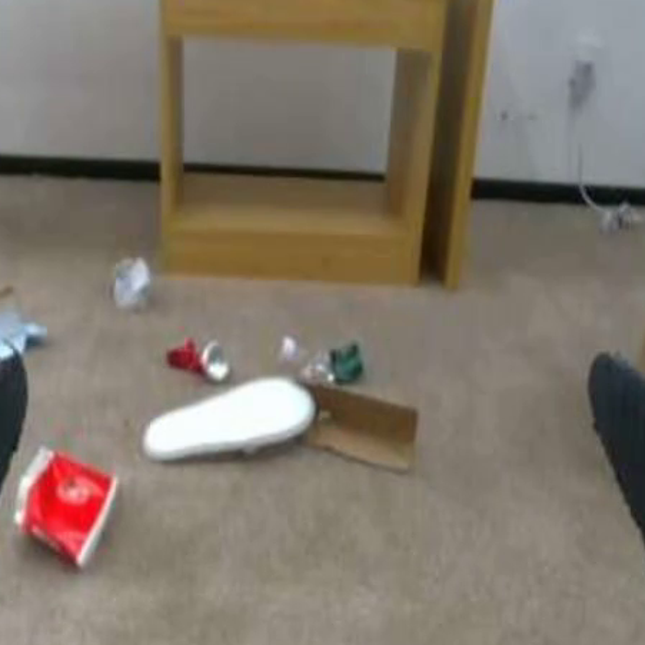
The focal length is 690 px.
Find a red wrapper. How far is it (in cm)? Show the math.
Pixel: (65, 499)
Opposite edges: (18, 487), (104, 526)
Span in pixels = sqrt((104 - 18)^2 + (526 - 487)^2) = 94 px
Actual span ≈ 10.8 cm
Depth = focal length * actual span / span in pixels = 690 * 10.8 / 94 = 79.3 cm
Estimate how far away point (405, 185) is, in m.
1.559
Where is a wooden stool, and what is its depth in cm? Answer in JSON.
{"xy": [283, 228], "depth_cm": 151.9}
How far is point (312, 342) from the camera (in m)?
1.319
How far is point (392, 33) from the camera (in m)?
1.383
